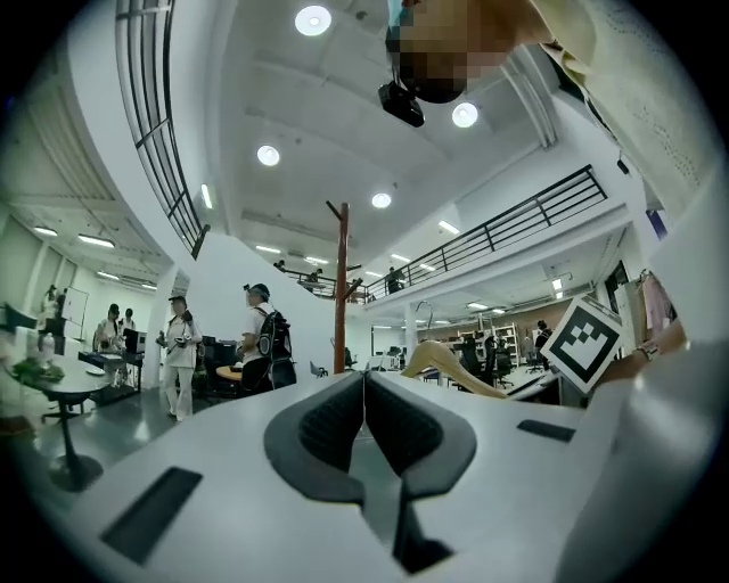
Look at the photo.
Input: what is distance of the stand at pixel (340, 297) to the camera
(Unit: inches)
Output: 23.7 inches
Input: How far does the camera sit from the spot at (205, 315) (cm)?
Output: 313.0 centimeters
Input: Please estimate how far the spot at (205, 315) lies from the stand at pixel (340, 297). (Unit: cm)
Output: 444.5 centimeters
